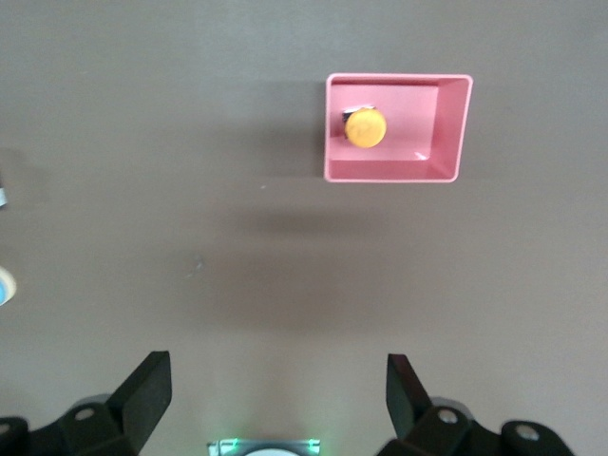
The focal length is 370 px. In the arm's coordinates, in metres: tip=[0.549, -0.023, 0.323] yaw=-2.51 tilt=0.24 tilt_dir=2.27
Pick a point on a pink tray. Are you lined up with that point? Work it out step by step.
Pink tray: pixel (423, 106)
Going straight down, the gripper lands at: (291, 186)
Error right in the image: about 0.158 m
Error up in the image: about 0.096 m
Image right, in the arm's axes = (cos(yaw), sin(yaw)) = (cos(-2.51), sin(-2.51)) = (-0.807, -0.590)
Image up, in the arm's axes = (-sin(yaw), cos(yaw)) = (0.590, -0.807)
Move = error right * image right + error up * image up = 0.158 * (-0.807, -0.590) + 0.096 * (0.590, -0.807) = (-0.071, -0.171) m
Target = tip + move = (0.549, -0.023) + (-0.071, -0.171) = (0.478, -0.194) m
Distance to move = sqrt((-0.071)^2 + (-0.171)^2) = 0.185 m
Lined up (within 0.02 m)? 0.185 >= 0.02, so no
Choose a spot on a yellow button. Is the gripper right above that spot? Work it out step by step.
Yellow button: pixel (366, 123)
Going straight down, the gripper lands at: (291, 186)
Error right in the image: about 0.076 m
Error up in the image: about 0.084 m
Image right, in the arm's axes = (cos(yaw), sin(yaw)) = (cos(-2.51), sin(-2.51)) = (-0.807, -0.590)
Image up, in the arm's axes = (-sin(yaw), cos(yaw)) = (0.590, -0.807)
Move = error right * image right + error up * image up = 0.076 * (-0.807, -0.590) + 0.084 * (0.590, -0.807) = (-0.012, -0.113) m
Target = tip + move = (0.549, -0.023) + (-0.012, -0.113) = (0.537, -0.136) m
Distance to move = sqrt((-0.012)^2 + (-0.113)^2) = 0.114 m
Lined up (within 0.02 m)? 0.114 >= 0.02, so no
